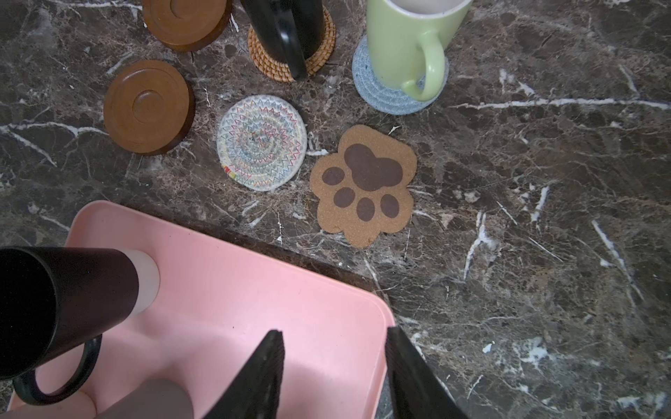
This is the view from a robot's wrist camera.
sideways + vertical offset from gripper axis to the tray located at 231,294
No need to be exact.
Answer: Left: 11 centimetres, down: 11 centimetres.
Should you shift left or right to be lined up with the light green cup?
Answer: Right.
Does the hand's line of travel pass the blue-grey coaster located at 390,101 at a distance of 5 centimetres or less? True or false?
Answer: False.
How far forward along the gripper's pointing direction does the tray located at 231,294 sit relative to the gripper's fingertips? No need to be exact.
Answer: About 13 centimetres.
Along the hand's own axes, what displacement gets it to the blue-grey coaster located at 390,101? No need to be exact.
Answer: Right: 7 centimetres, up: 7 centimetres, forward: 23 centimetres.
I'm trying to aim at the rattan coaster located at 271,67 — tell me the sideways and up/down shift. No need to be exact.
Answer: Left: 7 centimetres, up: 10 centimetres.
